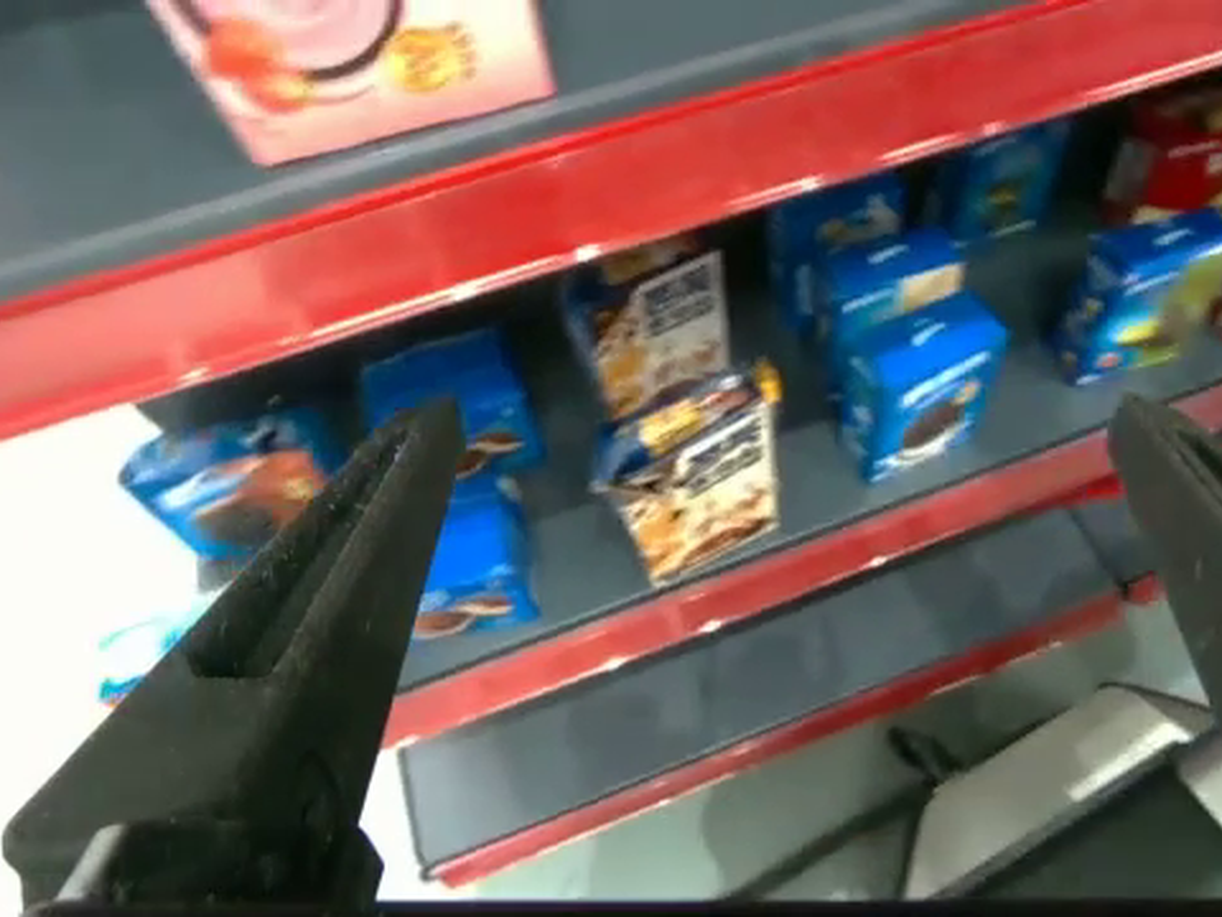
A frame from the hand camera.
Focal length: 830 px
[request] What's the blue pack at pixel (x=920, y=365)'s width? I need it in centimetres. Digits only.
[reply] 12.0
[request] Depth-wise, which is further back, the blue pack at pixel (x=920, y=365) or the blue cookie box at pixel (x=994, y=177)?
[reply] blue cookie box
